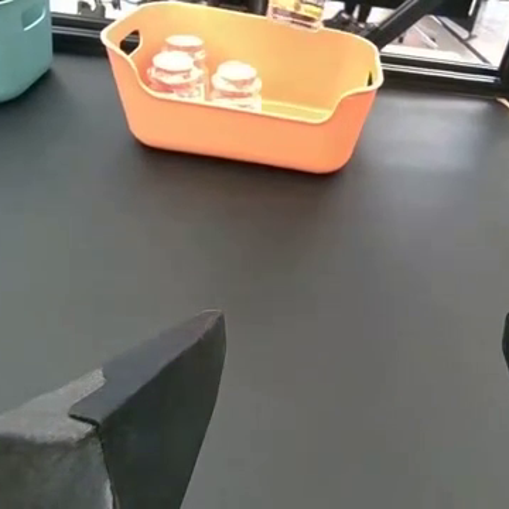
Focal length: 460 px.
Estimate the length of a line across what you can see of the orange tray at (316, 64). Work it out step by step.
Real size ≈ 18.7 cm
Edge pixels: (112, 66), (369, 107)
Size in pixels = √((369 − 112)² + (107 − 66)²) = 260 px
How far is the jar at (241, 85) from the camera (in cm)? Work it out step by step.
Real size ≈ 3.9 cm
Edge pixels: (212, 85), (260, 85)
Size in pixels = 260 − 212 = 48 px
Distance = focal length × real size / size in pixels = 460 × 3.9 / 48 = 37.4 cm
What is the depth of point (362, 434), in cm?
21.4
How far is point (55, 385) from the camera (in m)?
0.208
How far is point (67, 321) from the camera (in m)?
0.234
